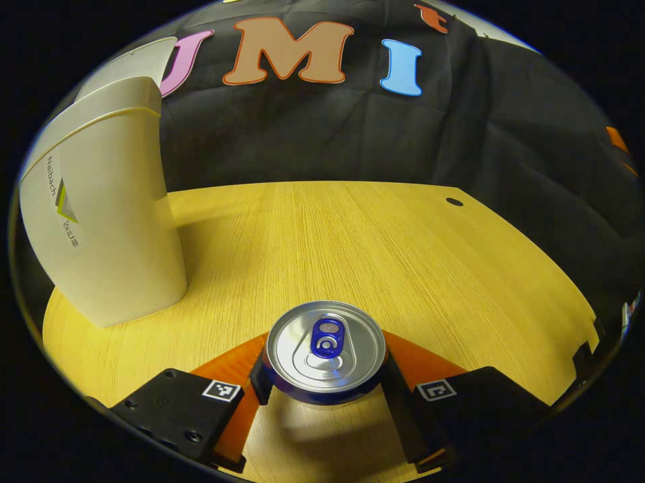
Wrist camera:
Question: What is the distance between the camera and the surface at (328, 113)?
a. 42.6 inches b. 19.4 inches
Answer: b.

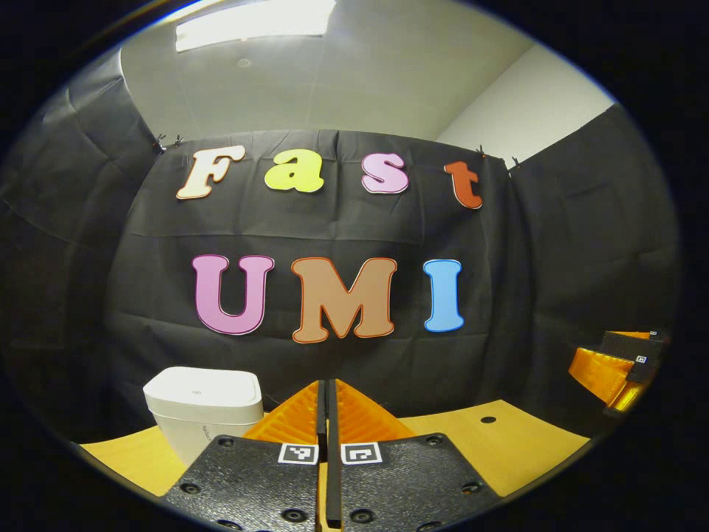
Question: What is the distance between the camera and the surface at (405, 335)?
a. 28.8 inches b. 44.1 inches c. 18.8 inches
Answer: a.

